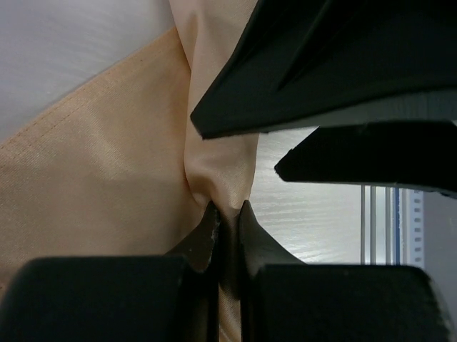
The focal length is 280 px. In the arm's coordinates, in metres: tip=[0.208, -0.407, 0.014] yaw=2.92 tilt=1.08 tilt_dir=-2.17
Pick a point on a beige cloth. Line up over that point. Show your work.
Beige cloth: at (111, 174)
Spot straight below the gripper: (219, 206)
Error right in the picture ≈ -0.058 m
Error up in the picture ≈ 0.016 m
Picture right, in the arm's axes = (cos(yaw), sin(yaw)) = (cos(2.92), sin(2.92)) = (-0.976, 0.220)
Picture up, in the arm's axes = (-sin(yaw), cos(yaw)) = (-0.220, -0.976)
Move = error right × picture right + error up × picture up = -0.058 × (-0.976, 0.220) + 0.016 × (-0.220, -0.976) = (0.053, -0.028) m
Goal = tip + move = (0.208, -0.407) + (0.053, -0.028) = (0.261, -0.435) m
Length of the move = √(0.053² + (-0.028)²) = 0.060 m
Lined up to begin with (within 0.02 m)? 0.060 ≥ 0.02, so no
